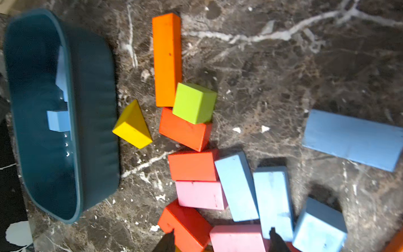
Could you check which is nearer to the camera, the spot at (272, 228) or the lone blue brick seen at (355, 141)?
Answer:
The spot at (272, 228).
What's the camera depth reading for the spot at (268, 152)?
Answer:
7 inches.
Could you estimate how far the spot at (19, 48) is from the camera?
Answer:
12 inches.
